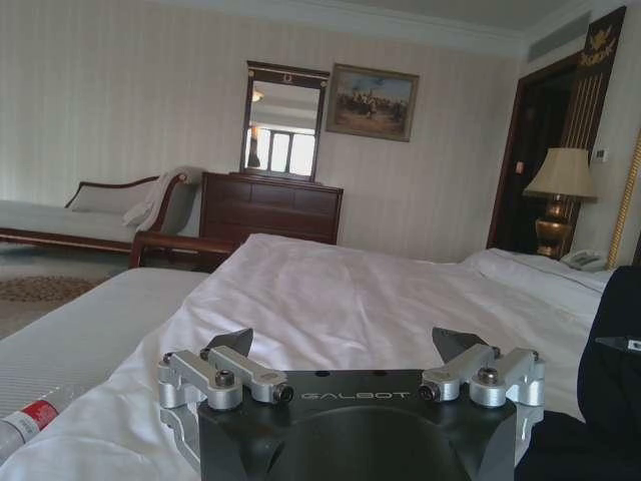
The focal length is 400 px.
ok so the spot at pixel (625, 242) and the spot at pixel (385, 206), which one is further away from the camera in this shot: spot at pixel (385, 206)
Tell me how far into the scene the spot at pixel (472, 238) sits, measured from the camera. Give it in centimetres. 394
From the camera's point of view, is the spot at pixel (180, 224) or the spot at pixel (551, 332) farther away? spot at pixel (180, 224)
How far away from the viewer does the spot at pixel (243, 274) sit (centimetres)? 116
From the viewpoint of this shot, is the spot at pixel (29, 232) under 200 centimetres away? No.
